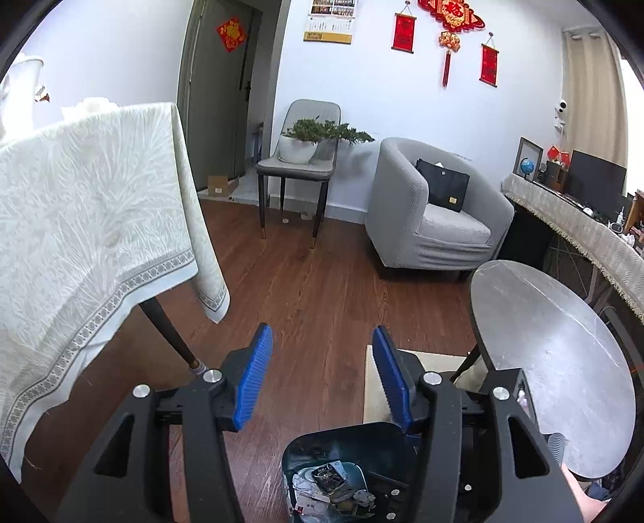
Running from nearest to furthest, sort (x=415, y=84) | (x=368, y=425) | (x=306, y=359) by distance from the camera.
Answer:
(x=368, y=425)
(x=306, y=359)
(x=415, y=84)

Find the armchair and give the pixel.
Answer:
(431, 213)

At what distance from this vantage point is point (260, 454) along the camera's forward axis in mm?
492

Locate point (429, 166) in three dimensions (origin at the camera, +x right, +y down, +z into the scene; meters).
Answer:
(0.618, -0.564, 1.214)

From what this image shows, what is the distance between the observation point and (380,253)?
1183 millimetres

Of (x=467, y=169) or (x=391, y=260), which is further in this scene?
(x=467, y=169)

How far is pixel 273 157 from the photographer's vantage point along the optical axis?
4.406 feet

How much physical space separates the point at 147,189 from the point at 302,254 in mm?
1071

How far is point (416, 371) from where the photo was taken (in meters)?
0.085

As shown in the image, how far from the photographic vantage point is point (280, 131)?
148.0 centimetres

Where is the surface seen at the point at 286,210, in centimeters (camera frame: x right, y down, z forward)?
(-25.0, -41.9, 181.1)

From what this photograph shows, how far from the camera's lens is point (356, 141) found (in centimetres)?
129.3

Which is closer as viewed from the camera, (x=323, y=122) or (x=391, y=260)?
(x=391, y=260)

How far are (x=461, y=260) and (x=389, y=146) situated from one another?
690 millimetres

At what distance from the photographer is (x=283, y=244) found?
1.386 meters

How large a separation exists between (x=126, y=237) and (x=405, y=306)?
1053 mm

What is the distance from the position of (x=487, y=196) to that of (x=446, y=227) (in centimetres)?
41.4

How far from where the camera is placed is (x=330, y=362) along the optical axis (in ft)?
2.564
